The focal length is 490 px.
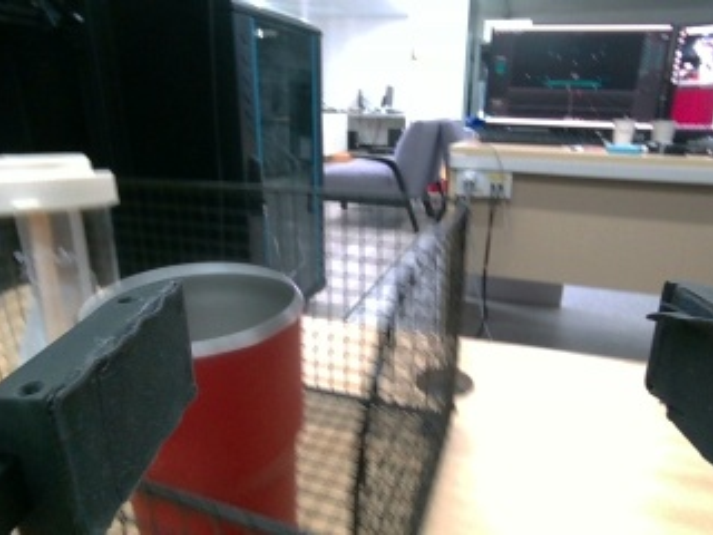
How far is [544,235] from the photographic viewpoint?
1502 mm

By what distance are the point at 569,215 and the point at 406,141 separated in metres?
2.186

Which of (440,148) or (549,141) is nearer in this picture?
(549,141)

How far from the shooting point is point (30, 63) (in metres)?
1.274

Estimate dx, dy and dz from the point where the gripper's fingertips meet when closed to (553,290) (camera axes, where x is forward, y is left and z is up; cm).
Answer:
(193.9, -83.7, -9.4)

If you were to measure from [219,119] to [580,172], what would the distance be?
3.495ft

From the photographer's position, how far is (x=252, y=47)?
1490 millimetres

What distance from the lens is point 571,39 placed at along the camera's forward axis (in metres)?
1.675

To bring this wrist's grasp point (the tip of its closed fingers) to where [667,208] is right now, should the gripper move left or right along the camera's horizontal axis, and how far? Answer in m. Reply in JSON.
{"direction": "right", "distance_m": 0.900}

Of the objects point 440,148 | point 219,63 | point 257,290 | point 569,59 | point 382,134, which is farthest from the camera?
point 382,134

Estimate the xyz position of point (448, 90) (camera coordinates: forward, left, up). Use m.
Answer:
(4.526, -0.875, 1.673)

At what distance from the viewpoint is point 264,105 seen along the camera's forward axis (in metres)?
1.605

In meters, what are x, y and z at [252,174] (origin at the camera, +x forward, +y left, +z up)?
(1.583, 0.333, 0.300)

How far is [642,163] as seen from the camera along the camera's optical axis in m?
1.353

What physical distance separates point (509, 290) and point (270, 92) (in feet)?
4.134

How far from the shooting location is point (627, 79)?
164.7 cm

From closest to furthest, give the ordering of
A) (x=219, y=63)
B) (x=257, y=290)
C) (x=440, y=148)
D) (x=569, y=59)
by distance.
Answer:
(x=257, y=290)
(x=219, y=63)
(x=569, y=59)
(x=440, y=148)

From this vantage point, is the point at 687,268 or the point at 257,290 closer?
the point at 257,290

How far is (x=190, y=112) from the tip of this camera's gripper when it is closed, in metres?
1.434

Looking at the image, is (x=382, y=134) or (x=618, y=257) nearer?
(x=618, y=257)

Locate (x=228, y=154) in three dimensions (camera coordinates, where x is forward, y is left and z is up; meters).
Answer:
(1.446, 0.376, 0.333)

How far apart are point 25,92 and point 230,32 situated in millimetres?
555

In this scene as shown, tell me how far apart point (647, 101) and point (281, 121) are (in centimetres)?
128.8

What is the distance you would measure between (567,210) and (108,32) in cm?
141.9

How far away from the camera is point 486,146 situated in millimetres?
1566

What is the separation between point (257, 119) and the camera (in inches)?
61.20
